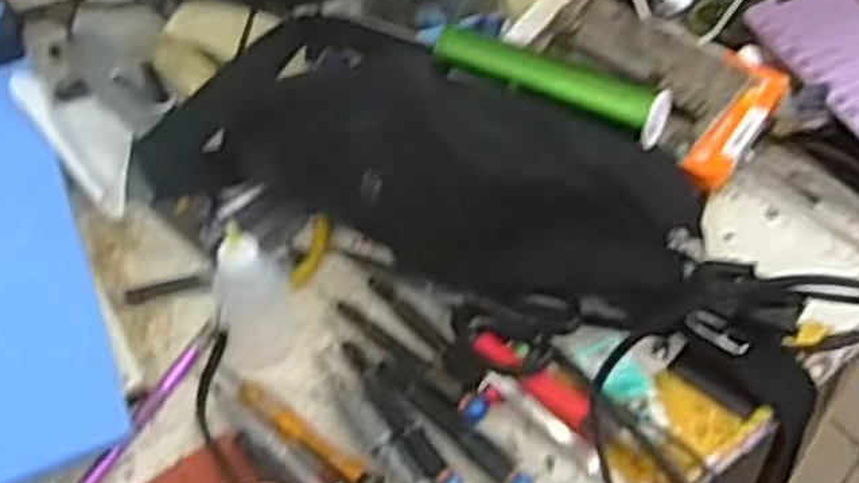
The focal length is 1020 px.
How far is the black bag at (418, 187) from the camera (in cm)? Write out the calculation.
Endpoints: (163, 118), (686, 276)
Actual size ≈ 31.9 cm
Size in pixels = √((686 − 163)² + (276 − 118)²) = 546 px
Distance from the camera = focal length × actual size ÷ size in pixels = 1020 × 31.9 ÷ 546 = 59.6 cm
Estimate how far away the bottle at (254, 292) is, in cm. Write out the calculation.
Endpoints: (233, 228), (261, 369)
Actual size ≈ 7.6 cm
Size in pixels = √((261 − 233)² + (369 − 228)²) = 144 px
Distance from the camera = focal length × actual size ÷ size in pixels = 1020 × 7.6 ÷ 144 = 53.8 cm
